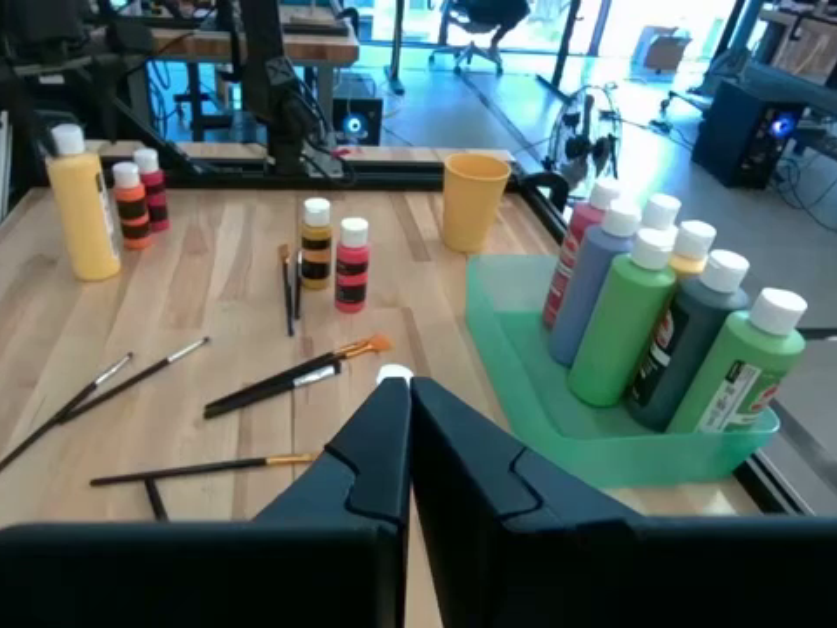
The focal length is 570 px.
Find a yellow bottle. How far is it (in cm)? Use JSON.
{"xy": [79, 189], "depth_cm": 55.8}
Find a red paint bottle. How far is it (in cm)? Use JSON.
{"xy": [351, 293], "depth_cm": 58.5}
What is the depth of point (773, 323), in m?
0.370
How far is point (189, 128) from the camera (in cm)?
291.7
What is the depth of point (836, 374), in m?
1.874
